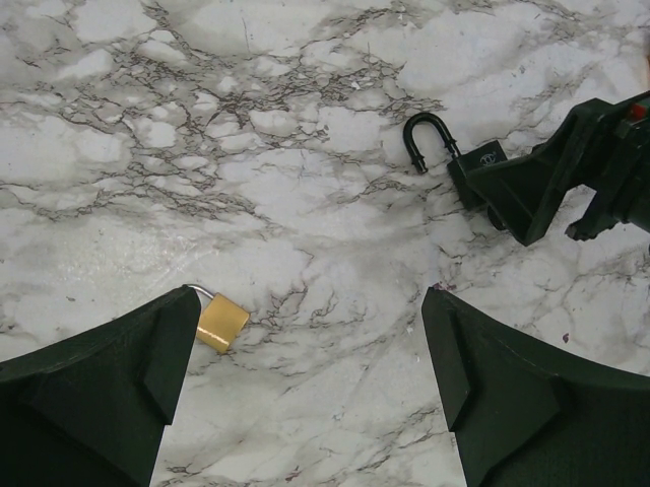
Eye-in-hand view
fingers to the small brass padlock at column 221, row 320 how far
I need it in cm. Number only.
17.3
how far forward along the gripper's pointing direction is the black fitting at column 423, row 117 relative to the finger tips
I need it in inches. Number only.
9.6
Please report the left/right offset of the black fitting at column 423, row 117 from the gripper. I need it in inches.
3.7 to the right
